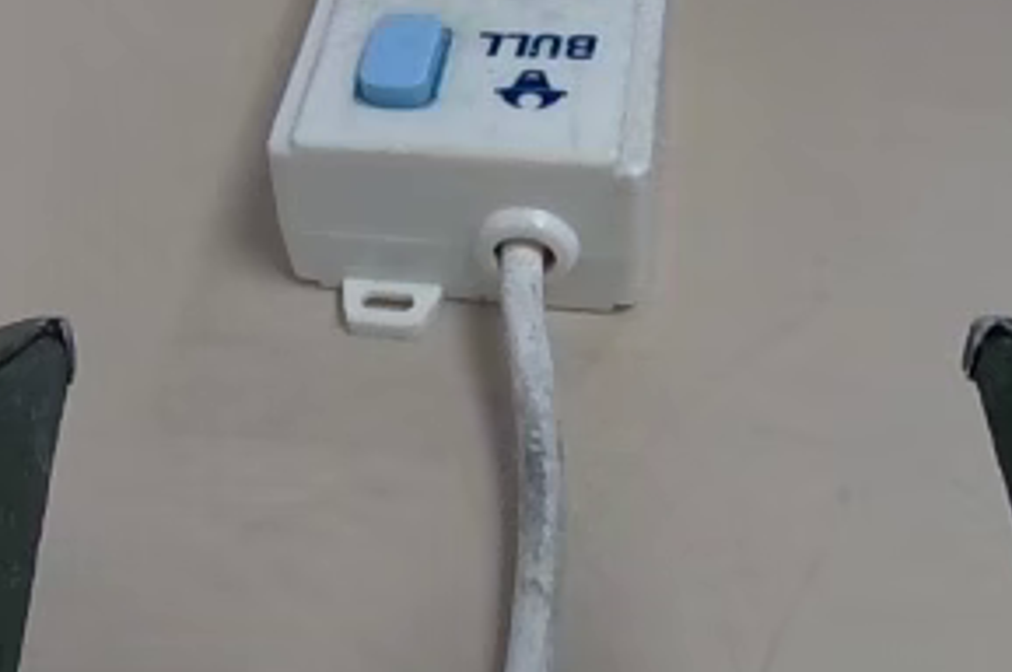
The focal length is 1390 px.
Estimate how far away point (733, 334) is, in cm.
20.5
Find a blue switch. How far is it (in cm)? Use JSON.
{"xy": [404, 57], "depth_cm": 20.5}
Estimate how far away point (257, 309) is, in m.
0.22
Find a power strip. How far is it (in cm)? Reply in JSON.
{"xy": [467, 110], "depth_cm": 20.2}
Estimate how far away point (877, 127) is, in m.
0.23
